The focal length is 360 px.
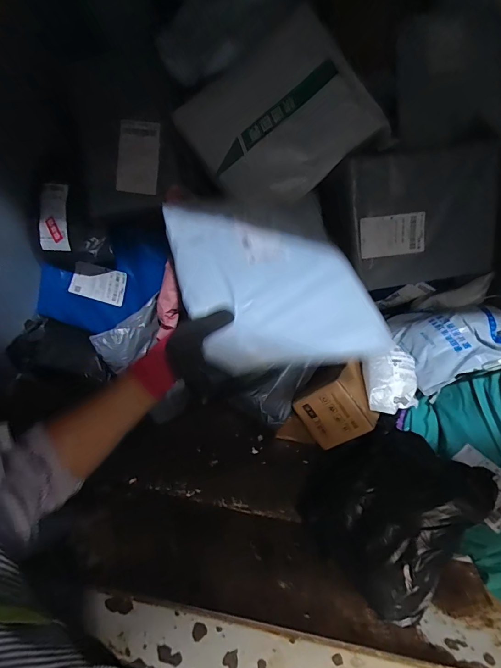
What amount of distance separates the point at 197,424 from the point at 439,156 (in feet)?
2.339

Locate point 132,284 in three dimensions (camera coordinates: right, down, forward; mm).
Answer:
(-256, -108, 773)

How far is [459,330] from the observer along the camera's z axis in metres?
0.690

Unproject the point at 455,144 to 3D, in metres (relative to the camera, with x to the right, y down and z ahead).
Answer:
(0.396, -0.367, 0.690)

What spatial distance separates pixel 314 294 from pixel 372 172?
0.294m

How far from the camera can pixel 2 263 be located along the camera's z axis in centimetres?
70.0

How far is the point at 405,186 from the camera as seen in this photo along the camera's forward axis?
2.184 ft

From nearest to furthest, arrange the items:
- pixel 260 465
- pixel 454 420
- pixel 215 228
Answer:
pixel 215 228
pixel 454 420
pixel 260 465

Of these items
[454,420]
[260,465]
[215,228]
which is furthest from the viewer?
[260,465]

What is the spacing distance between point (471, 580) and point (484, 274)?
1.879 ft

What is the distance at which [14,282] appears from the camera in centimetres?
73.9

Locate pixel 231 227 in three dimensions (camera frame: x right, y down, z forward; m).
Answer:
(-0.032, -0.174, 0.583)

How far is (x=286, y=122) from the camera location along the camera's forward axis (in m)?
0.642

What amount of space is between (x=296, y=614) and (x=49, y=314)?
750 millimetres

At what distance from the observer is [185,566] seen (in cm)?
52.8

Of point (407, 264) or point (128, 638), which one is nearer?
point (128, 638)

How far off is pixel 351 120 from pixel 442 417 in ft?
1.885

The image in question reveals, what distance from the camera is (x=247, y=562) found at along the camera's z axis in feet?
1.801

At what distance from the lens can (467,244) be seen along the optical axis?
0.695m

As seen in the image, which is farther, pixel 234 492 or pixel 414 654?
pixel 234 492

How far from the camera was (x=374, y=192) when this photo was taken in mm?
652

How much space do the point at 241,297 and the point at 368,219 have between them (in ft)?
1.135
